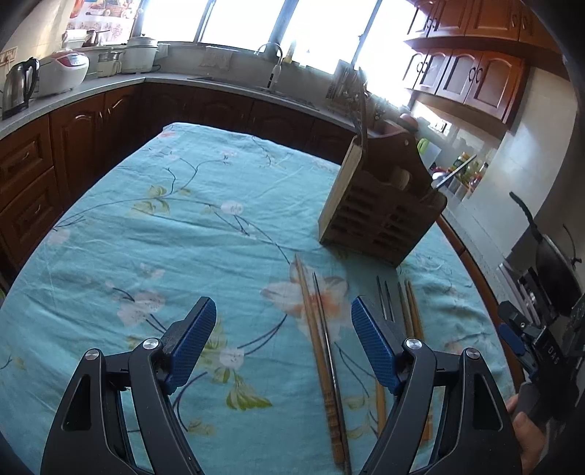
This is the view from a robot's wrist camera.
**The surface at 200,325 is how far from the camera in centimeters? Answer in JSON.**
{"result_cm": 9.3}

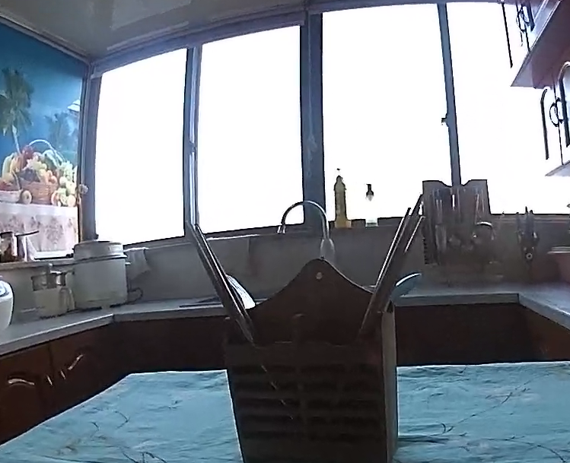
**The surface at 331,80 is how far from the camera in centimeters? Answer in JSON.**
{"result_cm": 226.1}

